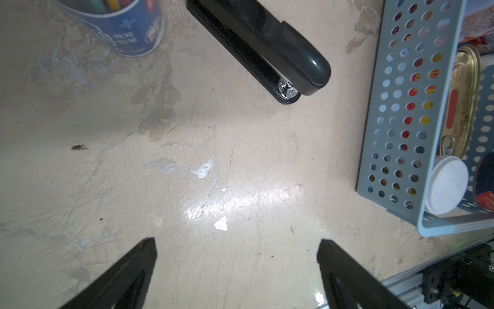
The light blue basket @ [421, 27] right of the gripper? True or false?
True.
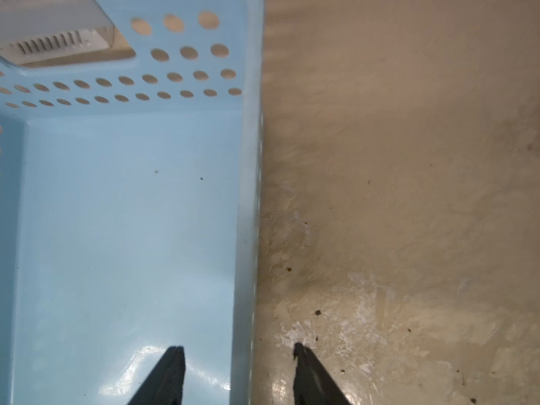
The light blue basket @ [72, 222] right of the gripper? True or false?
False.
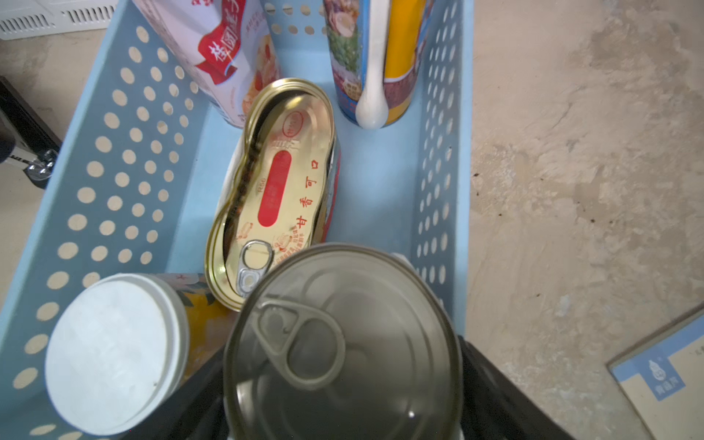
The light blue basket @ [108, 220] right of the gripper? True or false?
False.
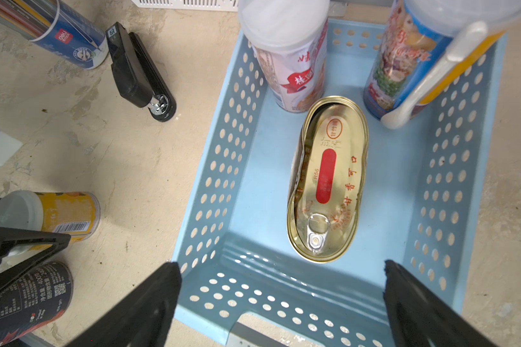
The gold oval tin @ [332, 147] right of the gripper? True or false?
True.
